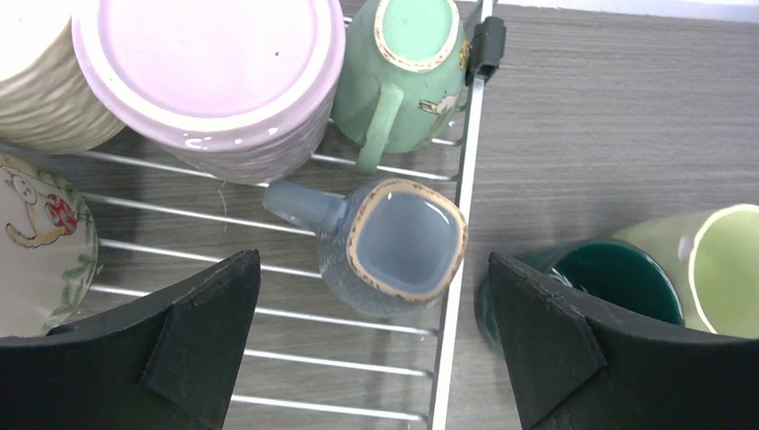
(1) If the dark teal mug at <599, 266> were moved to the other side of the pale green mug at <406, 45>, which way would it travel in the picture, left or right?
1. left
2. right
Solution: 1
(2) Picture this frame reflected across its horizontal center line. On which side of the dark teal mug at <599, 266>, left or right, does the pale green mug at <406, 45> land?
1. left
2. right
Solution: 1
